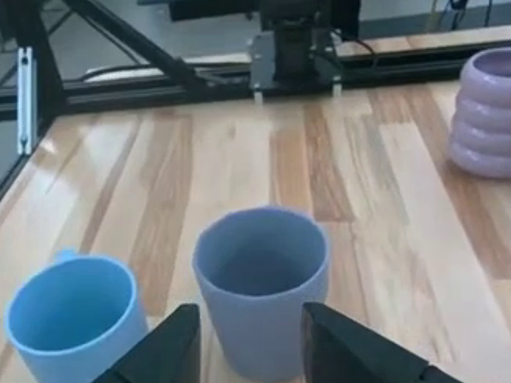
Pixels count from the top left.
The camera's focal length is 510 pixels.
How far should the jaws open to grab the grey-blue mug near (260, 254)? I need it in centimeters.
It measures about 7.6 cm.
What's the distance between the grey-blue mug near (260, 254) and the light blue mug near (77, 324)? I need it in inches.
Roughly 5.8 in.
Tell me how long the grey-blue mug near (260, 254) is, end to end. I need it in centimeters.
Maybe 12.1 cm.
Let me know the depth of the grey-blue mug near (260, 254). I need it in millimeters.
Somewhere near 374 mm.
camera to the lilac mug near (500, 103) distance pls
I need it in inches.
I'd say 17.8 in.
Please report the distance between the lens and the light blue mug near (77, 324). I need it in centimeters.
Looks like 38.6 cm.
